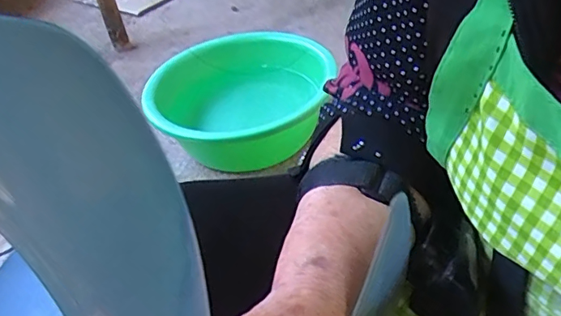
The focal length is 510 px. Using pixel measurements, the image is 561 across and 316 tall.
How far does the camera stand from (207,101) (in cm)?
99.6

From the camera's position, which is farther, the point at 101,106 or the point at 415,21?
the point at 415,21

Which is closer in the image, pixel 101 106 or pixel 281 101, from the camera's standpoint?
pixel 101 106

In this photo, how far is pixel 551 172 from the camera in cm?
20.5

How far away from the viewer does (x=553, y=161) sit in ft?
0.663

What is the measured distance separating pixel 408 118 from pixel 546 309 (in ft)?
0.430

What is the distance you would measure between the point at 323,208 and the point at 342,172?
1.29 inches

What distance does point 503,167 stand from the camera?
0.718 feet

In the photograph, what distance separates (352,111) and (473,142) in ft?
0.327

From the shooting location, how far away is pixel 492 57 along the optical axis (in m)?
0.210

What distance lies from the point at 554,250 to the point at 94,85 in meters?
0.191

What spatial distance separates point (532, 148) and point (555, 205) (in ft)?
0.084

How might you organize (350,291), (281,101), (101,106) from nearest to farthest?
(101,106), (350,291), (281,101)

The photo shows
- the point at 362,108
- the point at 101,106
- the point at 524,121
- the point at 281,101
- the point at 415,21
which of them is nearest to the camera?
the point at 101,106

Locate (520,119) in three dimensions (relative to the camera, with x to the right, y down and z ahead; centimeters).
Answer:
(9.6, -1.6, 20.5)

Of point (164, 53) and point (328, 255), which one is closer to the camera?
point (328, 255)

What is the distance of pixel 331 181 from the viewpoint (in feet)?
0.921

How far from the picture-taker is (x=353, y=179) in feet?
0.916

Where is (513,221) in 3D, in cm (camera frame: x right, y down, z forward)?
(10.2, 2.8, 22.3)

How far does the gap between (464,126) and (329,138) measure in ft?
0.317

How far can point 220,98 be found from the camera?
3.334 ft

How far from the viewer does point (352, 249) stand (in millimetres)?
241

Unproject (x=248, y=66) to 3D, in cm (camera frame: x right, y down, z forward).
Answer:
(-6.8, -19.7, 108.8)
